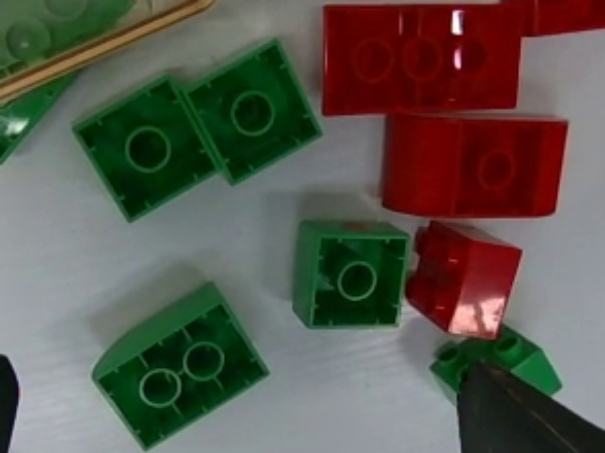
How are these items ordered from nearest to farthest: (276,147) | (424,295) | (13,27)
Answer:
(13,27) < (276,147) < (424,295)

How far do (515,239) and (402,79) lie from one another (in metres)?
0.08

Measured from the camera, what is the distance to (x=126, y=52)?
0.804ft

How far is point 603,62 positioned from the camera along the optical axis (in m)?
0.29

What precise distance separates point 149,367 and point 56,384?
1.45 inches

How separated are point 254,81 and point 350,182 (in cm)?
5.2

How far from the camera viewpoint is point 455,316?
263 mm

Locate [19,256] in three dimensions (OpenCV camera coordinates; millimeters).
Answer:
(-89, 9, 248)

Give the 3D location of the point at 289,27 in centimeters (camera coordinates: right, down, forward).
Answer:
(-0.5, -6.1, 25.7)

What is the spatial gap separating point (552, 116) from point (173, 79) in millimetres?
138

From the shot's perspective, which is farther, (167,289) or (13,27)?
(167,289)

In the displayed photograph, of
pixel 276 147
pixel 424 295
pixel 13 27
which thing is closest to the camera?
pixel 13 27

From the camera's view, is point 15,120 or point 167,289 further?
point 167,289

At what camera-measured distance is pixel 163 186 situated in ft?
0.79

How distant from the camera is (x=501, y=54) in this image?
0.26 m

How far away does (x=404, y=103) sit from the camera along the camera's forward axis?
0.25 metres

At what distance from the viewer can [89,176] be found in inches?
9.82

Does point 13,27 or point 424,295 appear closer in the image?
point 13,27

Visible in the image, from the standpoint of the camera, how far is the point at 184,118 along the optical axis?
0.775 feet

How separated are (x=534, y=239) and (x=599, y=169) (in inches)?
1.36

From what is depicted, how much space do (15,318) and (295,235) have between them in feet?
0.31

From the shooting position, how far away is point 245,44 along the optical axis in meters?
0.26

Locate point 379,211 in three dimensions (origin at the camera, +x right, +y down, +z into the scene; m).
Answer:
(0.026, -0.005, 0.280)
